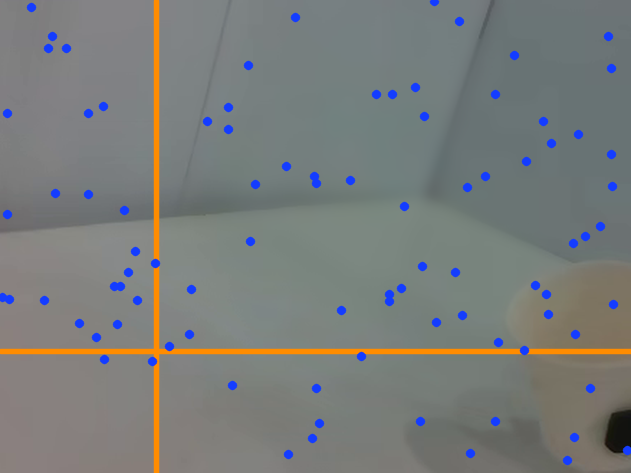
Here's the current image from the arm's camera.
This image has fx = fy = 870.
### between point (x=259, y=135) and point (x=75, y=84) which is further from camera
point (x=259, y=135)

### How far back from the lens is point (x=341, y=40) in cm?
72.4

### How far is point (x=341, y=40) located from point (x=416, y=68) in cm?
13.6

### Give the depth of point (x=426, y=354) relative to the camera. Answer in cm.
54.4

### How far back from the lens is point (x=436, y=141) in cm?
93.4

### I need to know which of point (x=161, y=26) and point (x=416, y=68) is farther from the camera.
point (x=416, y=68)

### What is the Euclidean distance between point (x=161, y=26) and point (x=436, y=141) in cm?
43.3

